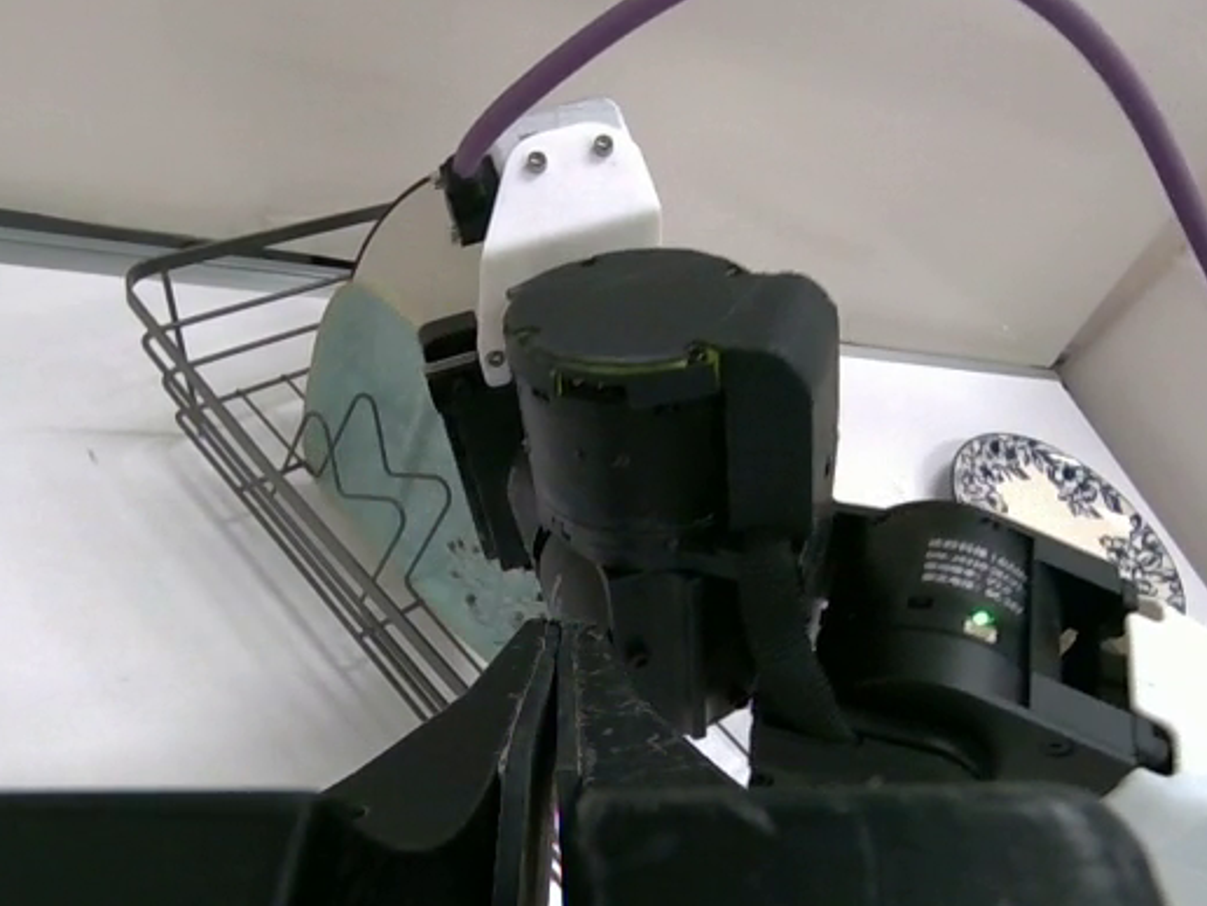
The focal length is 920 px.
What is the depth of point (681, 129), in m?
0.66
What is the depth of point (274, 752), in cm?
43.0
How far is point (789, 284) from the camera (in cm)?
19.2
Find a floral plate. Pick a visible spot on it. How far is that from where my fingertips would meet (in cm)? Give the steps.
Where the fingertips would meet: at (557, 635), depth ≈ 14.9 cm
Floral plate: at (1004, 474), depth ≈ 77.8 cm
Forward = object depth - fingertip depth = 77.8 - 14.9 = 62.9 cm
Right of the fingertips ≈ 35.7 cm
Down from the fingertips ≈ -6.9 cm
Total distance = √(forward² + right² + down²) = √(62.9² + 35.7² + (-6.9)²) = 72.7 cm
